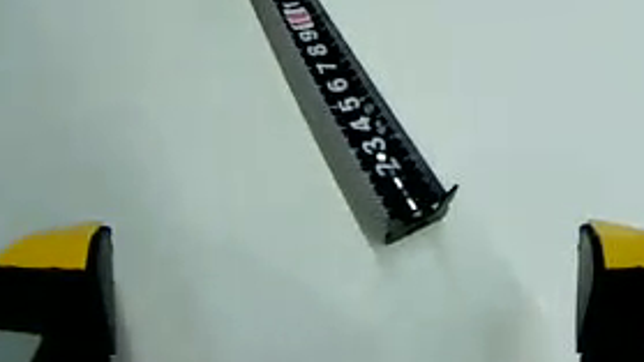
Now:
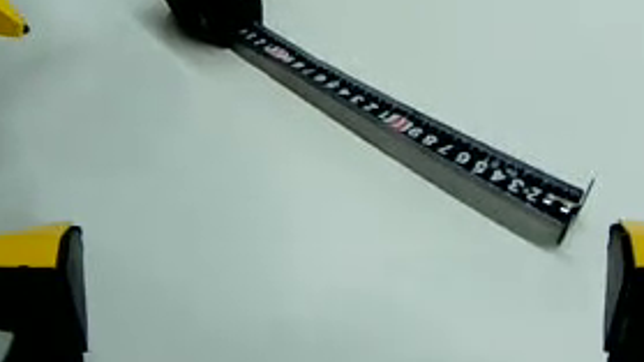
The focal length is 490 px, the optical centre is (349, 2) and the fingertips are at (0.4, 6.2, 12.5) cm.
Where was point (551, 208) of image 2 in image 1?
[394, 195]
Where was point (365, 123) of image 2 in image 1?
[268, 8]
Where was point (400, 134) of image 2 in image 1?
[290, 32]
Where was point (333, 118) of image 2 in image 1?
out of view
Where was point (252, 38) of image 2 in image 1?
out of view
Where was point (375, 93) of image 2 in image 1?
out of view
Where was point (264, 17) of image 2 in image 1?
out of view
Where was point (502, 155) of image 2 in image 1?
[380, 101]
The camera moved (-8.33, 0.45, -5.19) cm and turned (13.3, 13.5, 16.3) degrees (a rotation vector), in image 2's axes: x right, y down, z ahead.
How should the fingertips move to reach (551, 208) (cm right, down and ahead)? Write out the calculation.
Match in image 1: (394, 195)
Lens distortion: too large to triangulate
Estimated depth ~ 18.3 cm
Right of the camera ~ 8.6 cm
Down from the camera ~ 8.8 cm
From the fingertips = (right, down, depth) - fingertips = (8.6, 8.8, 18.3) - (0.4, 6.2, 12.5) = (8.2, 2.6, 5.8) cm
Between the fingers? no
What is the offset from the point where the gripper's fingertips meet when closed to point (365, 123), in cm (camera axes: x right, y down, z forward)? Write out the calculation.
Match in image 1: (268, 8)
Lens distortion: small
With the camera's turn undone = (268, 8) rotated by (-13.3, -13.5, -16.3) degrees = (161, 171)
Disparity in x = 161 - 365 = -204 px
Pixels from centre = 161 - 349 = -188 px
Depth = (focal length * move right - pixels from centre * move ahead) / disparity = (490 * (-8.33) - (-188) * (-5.19)) / (-204) = (-4081.7 - 975.72) / (-204) = -5057.42 / (-204) = 24.8 cm
Right of the camera ~ 0.9 cm
Down from the camera ~ 6.3 cm
From the fingertips = (right, down, depth) - fingertips = (0.9, 6.3, 24.8) - (0.4, 6.2, 12.5) = (0.5, 0.1, 12.3) cm
Between the fingers? no
